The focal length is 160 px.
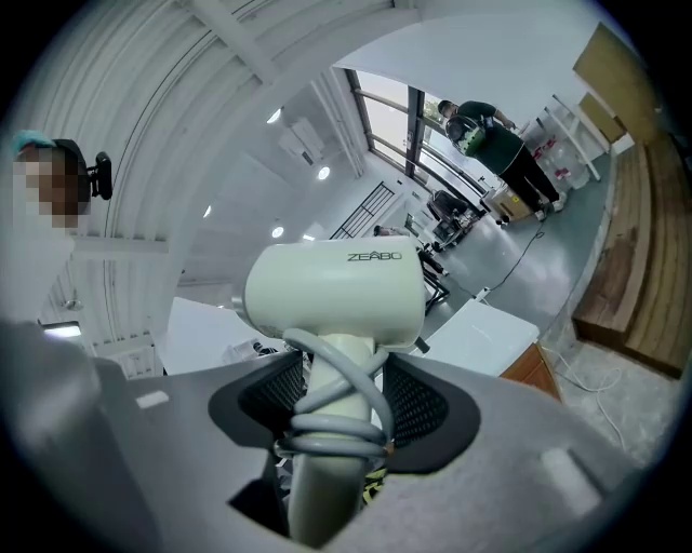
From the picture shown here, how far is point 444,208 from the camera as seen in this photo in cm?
387.5

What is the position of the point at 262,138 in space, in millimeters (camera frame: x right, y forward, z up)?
(-2107, 3284, 3468)

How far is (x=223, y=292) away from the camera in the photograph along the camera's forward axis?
662.8cm

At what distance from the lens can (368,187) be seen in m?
6.423

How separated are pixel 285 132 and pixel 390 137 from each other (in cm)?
295.8

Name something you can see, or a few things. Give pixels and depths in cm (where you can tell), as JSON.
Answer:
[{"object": "hair dryer", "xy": [335, 291]}, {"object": "sink counter", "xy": [488, 331], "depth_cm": 40.4}]

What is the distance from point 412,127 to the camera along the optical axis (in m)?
2.766

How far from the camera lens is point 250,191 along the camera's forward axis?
437.1 cm

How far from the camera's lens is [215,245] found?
477.8 cm

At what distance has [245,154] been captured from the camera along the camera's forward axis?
3363 mm

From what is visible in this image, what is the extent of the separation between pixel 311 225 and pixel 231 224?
3.413 metres

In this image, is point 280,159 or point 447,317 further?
point 280,159

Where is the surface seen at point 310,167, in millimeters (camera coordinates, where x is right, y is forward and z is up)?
(-1151, 5195, 3709)

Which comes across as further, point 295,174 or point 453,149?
point 295,174

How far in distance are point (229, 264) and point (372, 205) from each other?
6.351 metres

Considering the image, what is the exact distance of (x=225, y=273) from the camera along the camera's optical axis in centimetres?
603.9

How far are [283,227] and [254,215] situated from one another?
5.190 ft

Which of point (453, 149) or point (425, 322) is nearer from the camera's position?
point (425, 322)
